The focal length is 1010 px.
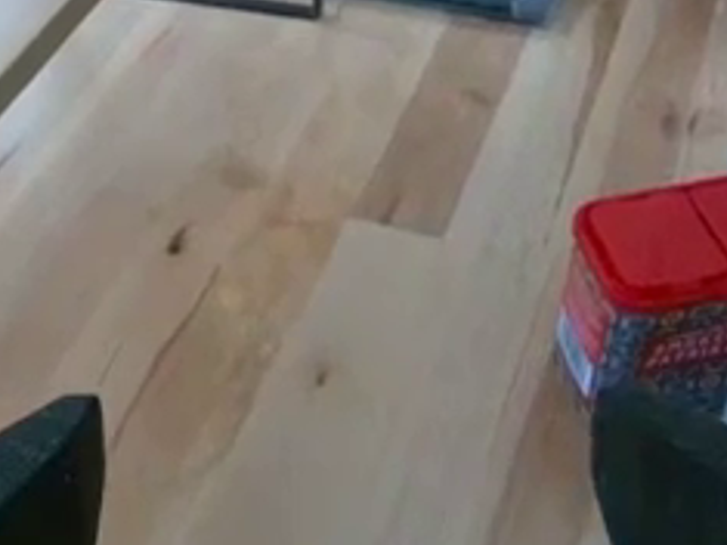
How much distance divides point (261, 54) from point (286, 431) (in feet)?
0.798

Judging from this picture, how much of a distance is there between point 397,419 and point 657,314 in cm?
11.1

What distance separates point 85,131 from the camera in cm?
51.8

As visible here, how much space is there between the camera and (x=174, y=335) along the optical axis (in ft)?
1.396

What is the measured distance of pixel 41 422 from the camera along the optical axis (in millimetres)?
95

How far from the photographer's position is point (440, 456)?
1.261ft

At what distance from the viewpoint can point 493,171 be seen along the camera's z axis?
1.585 ft

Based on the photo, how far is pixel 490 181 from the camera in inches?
18.84

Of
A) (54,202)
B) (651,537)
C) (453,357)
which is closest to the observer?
(651,537)

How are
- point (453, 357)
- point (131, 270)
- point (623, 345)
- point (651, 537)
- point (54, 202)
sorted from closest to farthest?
point (651, 537)
point (623, 345)
point (453, 357)
point (131, 270)
point (54, 202)

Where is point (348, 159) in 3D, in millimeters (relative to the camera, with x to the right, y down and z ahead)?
(-9, -55, 493)

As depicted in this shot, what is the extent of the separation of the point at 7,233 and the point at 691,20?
37.1 cm

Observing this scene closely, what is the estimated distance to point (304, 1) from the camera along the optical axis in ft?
1.910

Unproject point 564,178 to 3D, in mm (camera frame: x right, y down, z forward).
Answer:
(91, -44, 478)

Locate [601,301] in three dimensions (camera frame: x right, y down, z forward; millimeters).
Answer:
(77, 9, 340)

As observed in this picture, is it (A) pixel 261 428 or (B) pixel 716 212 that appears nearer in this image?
(B) pixel 716 212

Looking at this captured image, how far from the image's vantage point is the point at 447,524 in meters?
0.366

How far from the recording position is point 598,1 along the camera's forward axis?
565mm

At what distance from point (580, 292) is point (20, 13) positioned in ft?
0.712

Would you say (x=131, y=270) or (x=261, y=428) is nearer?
(x=261, y=428)

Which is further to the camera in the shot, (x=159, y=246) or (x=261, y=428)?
(x=159, y=246)

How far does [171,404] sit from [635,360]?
17.8 centimetres

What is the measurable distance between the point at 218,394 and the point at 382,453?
71 millimetres
